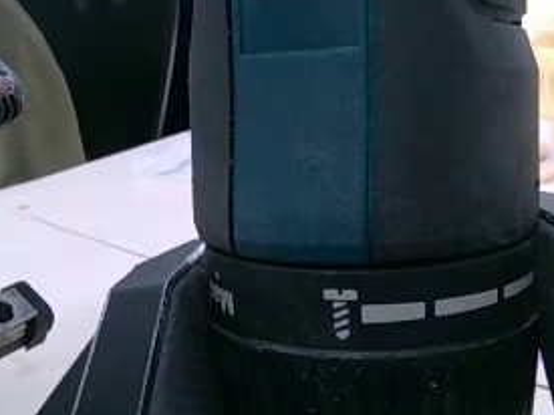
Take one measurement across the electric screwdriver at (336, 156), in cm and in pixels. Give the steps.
Physical size ≈ 3.5 cm
Opposite edges: (195, 160), (537, 152)
Size in pixels = sqrt((537 - 195)^2 + (160 - 152)^2) = 342 px
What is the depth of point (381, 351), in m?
0.075
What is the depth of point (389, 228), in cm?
7.3
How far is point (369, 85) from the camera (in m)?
0.071
